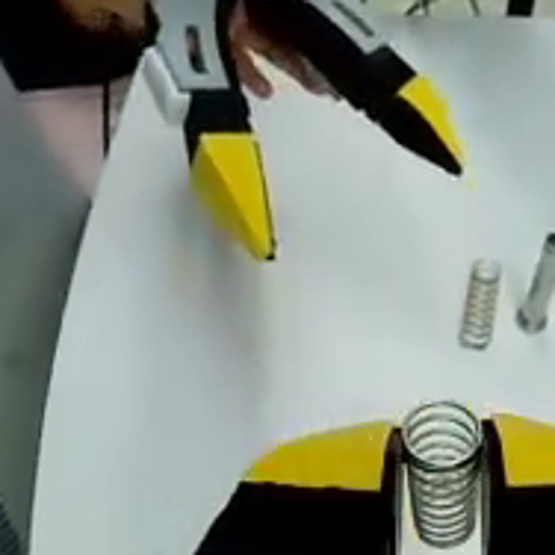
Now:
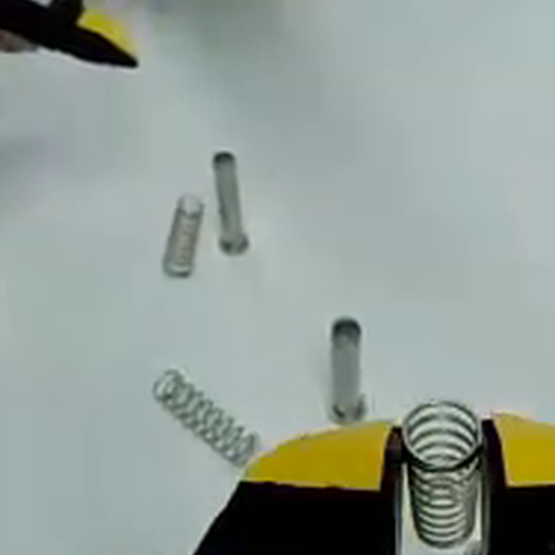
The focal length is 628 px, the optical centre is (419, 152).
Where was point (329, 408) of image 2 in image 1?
out of view
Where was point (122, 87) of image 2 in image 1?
hidden
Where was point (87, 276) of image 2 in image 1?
[367, 329]
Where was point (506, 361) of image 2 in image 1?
out of view
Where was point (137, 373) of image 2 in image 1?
hidden
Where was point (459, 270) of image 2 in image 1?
out of view
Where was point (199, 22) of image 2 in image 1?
[466, 61]
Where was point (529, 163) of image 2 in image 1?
out of view
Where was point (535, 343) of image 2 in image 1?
out of view
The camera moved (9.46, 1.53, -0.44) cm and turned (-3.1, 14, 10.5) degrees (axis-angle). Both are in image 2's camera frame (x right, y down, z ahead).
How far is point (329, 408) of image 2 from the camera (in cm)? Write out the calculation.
Same point in image 1: out of view, so can't triangulate
Depth ~ 25.6 cm
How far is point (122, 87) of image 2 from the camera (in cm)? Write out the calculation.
Same point in image 1: hidden, so can't triangulate
Depth ~ 45.4 cm
